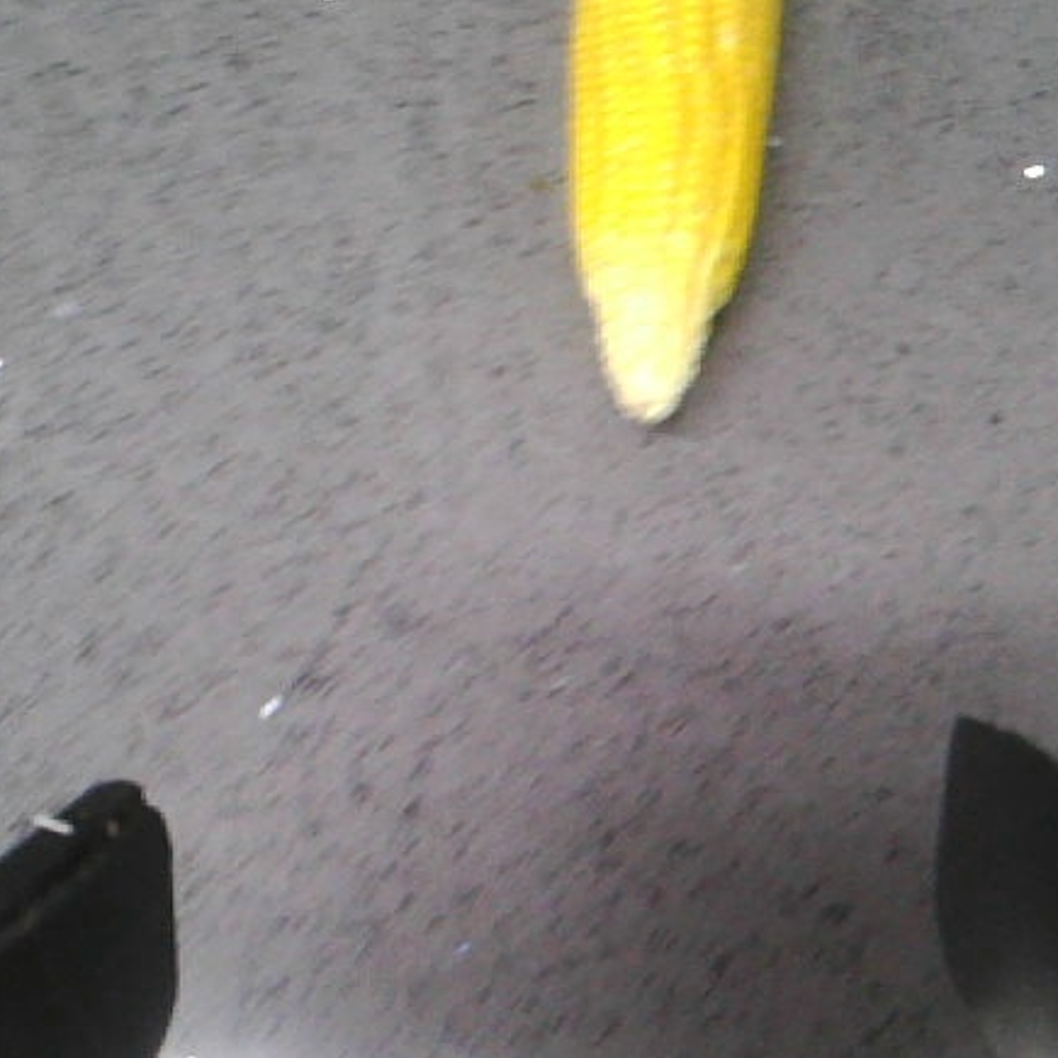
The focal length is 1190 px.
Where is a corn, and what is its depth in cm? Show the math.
Pixel: (672, 49)
Edge pixels: (571, 195), (756, 200)
Apparent size = √((756 - 571)² + (200 - 195)²) = 185 px
Physical size ≈ 4.2 cm
Distance = focal length × physical size / apparent size = 1190 × 4.2 / 185 = 27.0 cm
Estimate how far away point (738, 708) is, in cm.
26.6
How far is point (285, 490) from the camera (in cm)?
28.0
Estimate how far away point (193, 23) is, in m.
0.326
